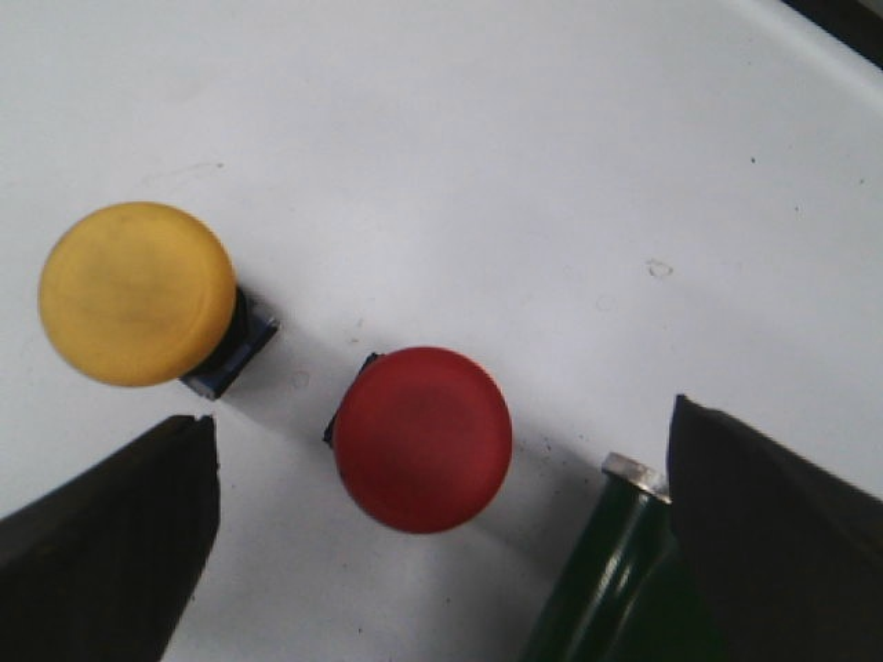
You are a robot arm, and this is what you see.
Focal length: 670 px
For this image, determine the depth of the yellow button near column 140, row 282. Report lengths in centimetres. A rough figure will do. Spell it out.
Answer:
Fourteen centimetres.
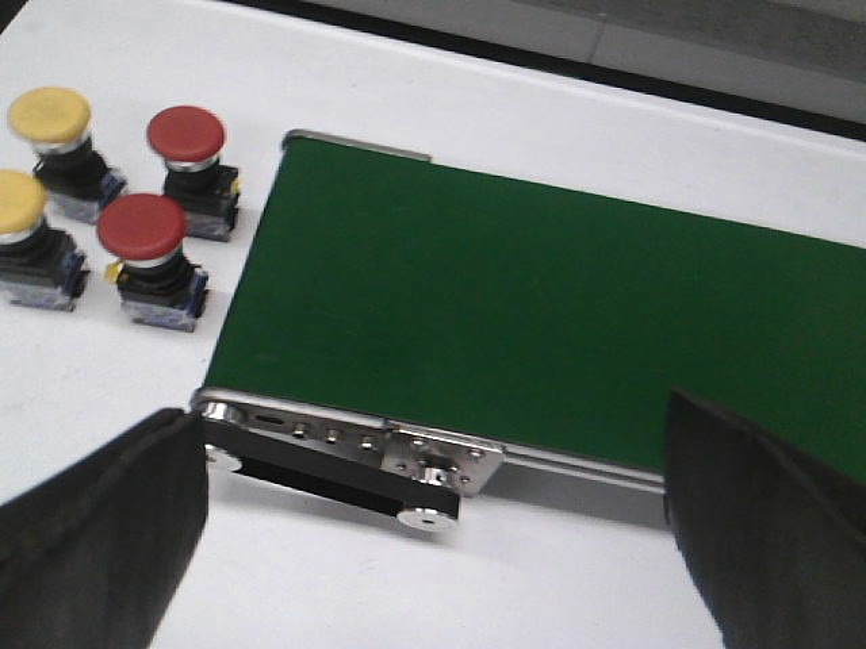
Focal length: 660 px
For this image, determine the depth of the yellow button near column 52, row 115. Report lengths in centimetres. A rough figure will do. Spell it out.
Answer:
Thirty-three centimetres.
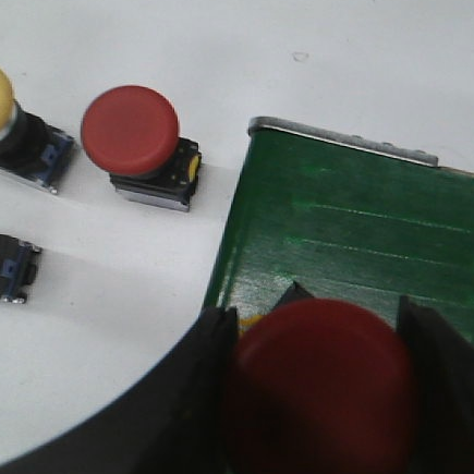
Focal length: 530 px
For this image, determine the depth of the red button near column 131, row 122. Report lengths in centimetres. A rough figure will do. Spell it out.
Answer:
Twenty-one centimetres.
